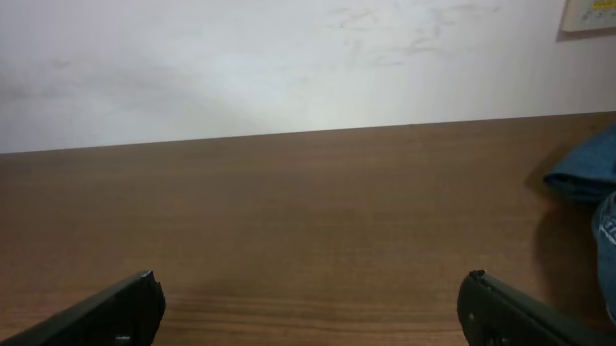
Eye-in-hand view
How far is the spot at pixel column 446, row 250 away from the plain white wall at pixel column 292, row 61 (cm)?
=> 40.4 centimeters
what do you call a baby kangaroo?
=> a joey
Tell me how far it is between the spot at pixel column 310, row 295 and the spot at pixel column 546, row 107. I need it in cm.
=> 55.8 centimeters
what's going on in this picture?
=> a camera between two dark gripper fingertips looks over a mostly empty brown wooden surface against a pale wall, with some dark blue fabric at the right edge.
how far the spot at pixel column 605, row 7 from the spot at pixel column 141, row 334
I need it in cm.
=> 70.7 centimeters
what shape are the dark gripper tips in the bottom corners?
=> they're wedge-like, narrowing as they point in toward the middle.
